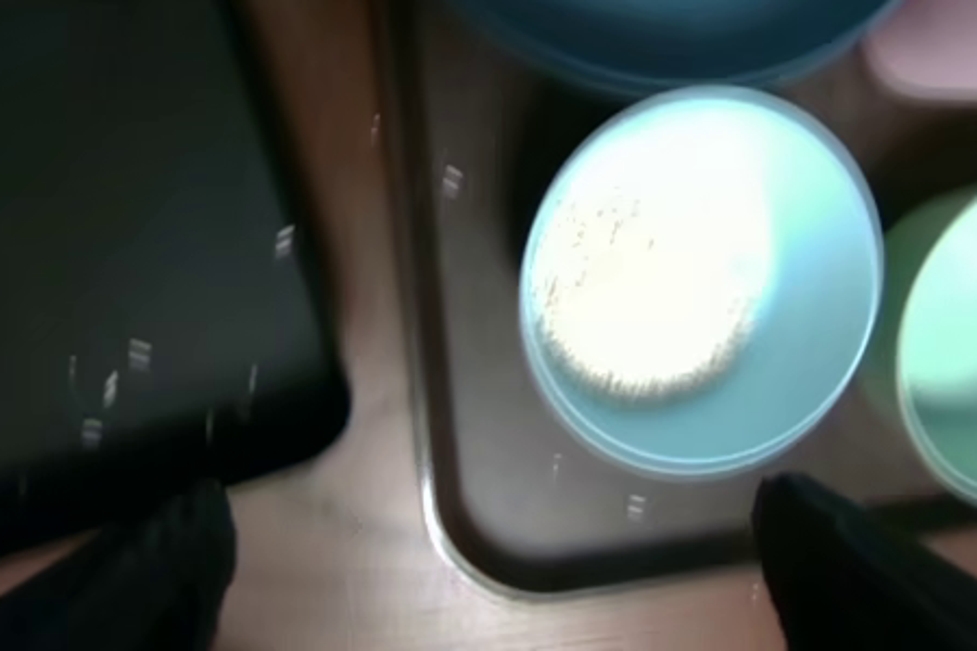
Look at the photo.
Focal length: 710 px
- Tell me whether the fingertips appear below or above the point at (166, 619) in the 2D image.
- above
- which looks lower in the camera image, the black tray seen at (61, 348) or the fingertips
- the fingertips
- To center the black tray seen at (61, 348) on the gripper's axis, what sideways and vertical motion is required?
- left by 14.7 centimeters and down by 6.1 centimeters
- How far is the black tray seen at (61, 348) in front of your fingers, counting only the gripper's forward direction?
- around 13.2 centimeters
